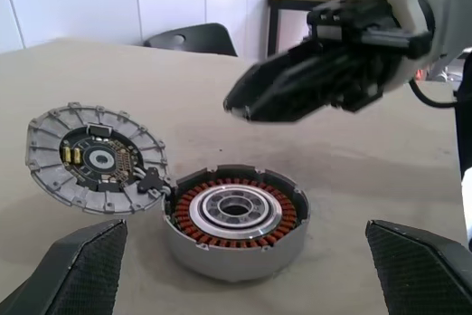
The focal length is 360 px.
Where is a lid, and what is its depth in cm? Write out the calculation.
Pixel: (91, 157)
Endpoints: (27, 154), (166, 162)
Size in the image = √((166 − 27)² + (162 − 154)²) = 139 px
Physical size ≈ 8.6 cm
Depth = focal length × physical size / size in the image = 360 × 8.6 / 139 = 22.3 cm
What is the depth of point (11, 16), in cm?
71.0
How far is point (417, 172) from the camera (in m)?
0.32
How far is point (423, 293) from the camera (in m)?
0.07
